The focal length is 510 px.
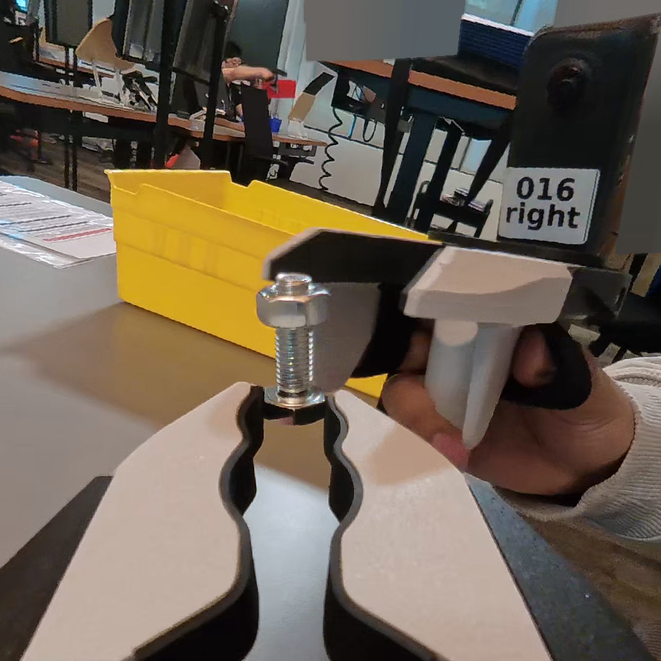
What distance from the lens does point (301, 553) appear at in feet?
0.742

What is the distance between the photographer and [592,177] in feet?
0.746

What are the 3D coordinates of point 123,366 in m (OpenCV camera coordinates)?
(-0.147, 0.029, 0.348)

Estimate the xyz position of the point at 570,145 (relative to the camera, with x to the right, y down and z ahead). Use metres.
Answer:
(0.094, -0.069, 0.228)

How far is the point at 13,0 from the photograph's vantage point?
137.57 inches

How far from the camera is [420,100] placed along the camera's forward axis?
1.693 metres

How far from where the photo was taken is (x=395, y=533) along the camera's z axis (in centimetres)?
7.8

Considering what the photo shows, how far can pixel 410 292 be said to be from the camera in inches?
4.96

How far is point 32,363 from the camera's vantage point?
319mm

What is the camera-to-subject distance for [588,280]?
16.0 centimetres

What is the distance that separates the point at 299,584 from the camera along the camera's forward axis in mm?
209
